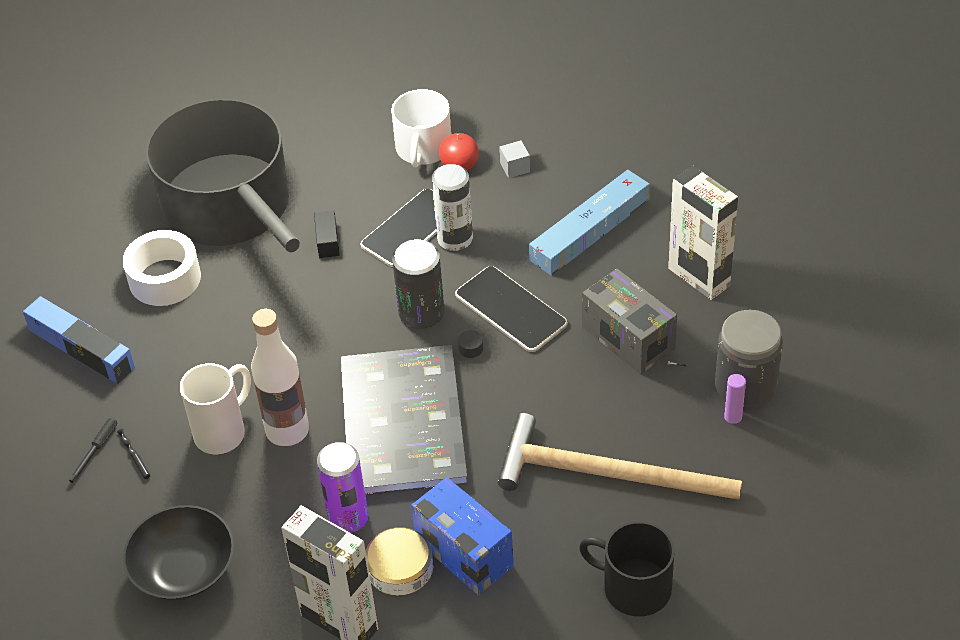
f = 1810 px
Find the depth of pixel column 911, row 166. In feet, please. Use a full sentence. From the lens, pixel column 911, row 166 is about 9.0 ft away.
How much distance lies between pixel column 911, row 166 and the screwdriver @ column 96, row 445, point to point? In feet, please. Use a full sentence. distance from pixel column 911, row 166 to the screwdriver @ column 96, row 445 is roughly 4.2 ft
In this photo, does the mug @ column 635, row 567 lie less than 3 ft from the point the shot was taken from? No
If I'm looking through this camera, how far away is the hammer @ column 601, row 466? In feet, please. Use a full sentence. The hammer @ column 601, row 466 sits 7.8 ft from the camera.
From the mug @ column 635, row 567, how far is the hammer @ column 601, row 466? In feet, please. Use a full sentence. The hammer @ column 601, row 466 lies at a distance from the mug @ column 635, row 567 of about 0.5 ft.
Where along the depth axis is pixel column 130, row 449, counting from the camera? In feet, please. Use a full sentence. Seen from the camera, pixel column 130, row 449 lies at a depth of 8.0 ft.
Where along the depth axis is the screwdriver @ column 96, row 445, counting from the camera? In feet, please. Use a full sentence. From where the picture was taken, the screwdriver @ column 96, row 445 is about 8.0 ft away.
